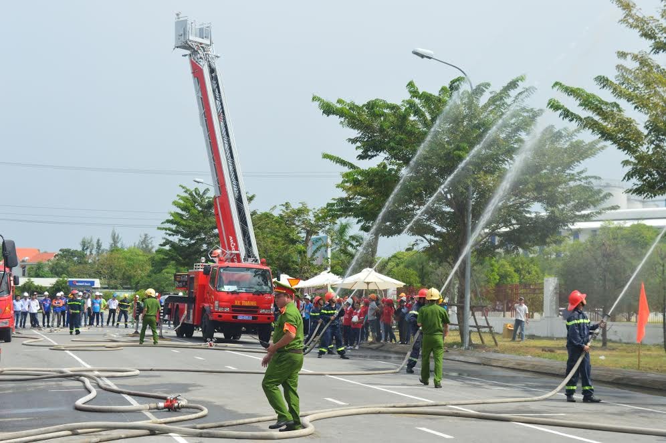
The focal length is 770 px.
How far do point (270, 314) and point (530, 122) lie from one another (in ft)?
34.9

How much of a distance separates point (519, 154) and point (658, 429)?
52.2 ft

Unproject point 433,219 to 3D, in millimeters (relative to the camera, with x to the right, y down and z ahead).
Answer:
(3541, -59, 27125)

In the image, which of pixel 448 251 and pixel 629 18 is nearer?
pixel 629 18

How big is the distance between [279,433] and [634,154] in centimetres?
1233

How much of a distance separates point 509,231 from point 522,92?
4.74 m

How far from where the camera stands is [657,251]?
36844 mm

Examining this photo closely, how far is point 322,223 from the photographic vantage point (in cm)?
4656

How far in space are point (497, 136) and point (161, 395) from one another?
1620cm

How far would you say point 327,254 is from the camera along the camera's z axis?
4256 cm

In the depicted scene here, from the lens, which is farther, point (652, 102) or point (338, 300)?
point (338, 300)

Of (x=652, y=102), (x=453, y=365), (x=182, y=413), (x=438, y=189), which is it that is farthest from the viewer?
(x=438, y=189)

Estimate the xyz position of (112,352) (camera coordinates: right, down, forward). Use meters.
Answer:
(-6.00, 3.58, 20.98)

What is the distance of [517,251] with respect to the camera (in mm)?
27703

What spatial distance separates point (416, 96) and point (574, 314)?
14751 mm

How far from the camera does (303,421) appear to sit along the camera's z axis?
368 inches

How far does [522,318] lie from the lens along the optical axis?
2998cm

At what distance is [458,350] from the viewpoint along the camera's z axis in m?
25.3

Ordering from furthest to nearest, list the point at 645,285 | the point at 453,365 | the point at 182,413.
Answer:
the point at 645,285, the point at 453,365, the point at 182,413

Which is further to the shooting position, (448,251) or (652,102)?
(448,251)

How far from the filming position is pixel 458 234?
89.2 feet

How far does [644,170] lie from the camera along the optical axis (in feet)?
57.6

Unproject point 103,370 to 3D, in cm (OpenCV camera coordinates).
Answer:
(-452, 292, 1516)
